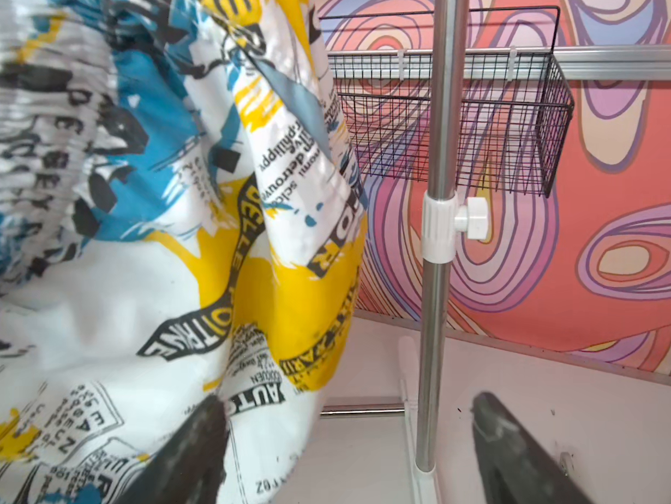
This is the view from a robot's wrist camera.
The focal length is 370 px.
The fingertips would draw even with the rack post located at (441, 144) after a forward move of eighteen centimetres.
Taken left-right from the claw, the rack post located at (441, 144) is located six centimetres right.
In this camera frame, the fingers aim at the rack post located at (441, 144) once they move up.
